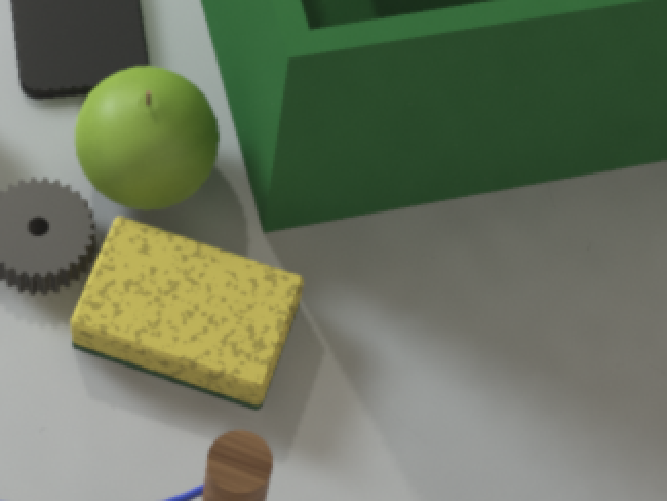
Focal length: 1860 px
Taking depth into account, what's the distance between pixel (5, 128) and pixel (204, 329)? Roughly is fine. About 17cm
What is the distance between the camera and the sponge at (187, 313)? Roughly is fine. About 93cm
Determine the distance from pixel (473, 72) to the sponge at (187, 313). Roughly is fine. About 19cm
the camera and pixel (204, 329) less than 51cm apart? No
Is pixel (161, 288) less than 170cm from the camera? Yes
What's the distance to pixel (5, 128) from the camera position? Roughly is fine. About 100cm
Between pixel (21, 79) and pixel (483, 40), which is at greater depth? Pixel (21, 79)
